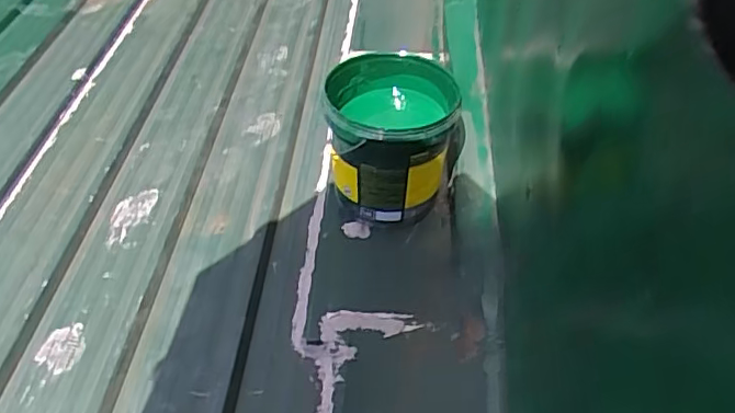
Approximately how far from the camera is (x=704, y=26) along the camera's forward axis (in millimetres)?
1057

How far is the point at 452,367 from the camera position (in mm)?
1278

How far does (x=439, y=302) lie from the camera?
137.7 cm

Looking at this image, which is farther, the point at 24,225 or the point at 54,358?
the point at 24,225

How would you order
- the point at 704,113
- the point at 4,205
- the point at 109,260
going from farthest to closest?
the point at 4,205 > the point at 109,260 > the point at 704,113

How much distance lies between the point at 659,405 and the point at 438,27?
173.4 cm

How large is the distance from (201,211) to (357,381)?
0.698 metres

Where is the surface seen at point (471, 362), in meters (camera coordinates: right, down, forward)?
(0.212, 0.319, 1.278)

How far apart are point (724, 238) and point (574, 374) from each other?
1.229 feet

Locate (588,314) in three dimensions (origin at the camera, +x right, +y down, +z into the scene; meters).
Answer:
(0.443, 0.218, 1.254)

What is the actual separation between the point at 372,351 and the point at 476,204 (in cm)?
43.0

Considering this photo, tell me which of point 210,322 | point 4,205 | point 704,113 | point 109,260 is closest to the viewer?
point 704,113

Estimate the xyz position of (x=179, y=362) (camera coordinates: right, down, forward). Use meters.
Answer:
(-0.414, 0.343, 1.378)

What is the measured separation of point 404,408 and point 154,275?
711 mm

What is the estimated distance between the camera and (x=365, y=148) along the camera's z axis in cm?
139.2

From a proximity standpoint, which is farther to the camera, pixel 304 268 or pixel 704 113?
pixel 304 268

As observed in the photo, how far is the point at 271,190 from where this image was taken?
1.723 m

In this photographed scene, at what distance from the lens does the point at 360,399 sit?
4.123ft

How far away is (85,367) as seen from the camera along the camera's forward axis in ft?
4.526

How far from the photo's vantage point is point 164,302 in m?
1.491

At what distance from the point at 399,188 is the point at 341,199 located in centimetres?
18.7

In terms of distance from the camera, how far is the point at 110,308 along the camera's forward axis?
148.8cm
